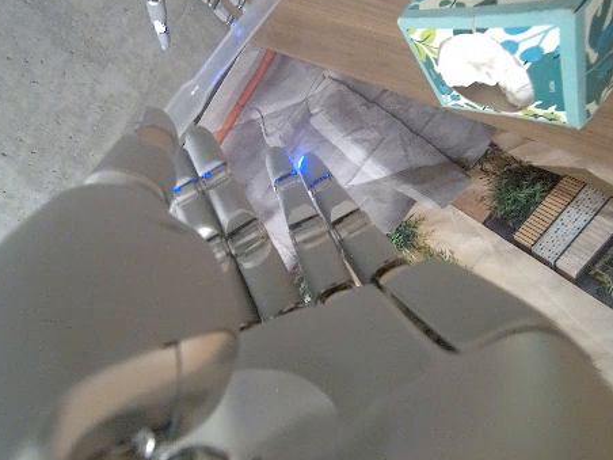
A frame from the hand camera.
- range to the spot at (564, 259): 18.4 in
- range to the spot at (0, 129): 25.6 in
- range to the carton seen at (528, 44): 7.6 in
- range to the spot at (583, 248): 18.2 in
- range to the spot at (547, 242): 18.9 in
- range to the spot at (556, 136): 19.2 in
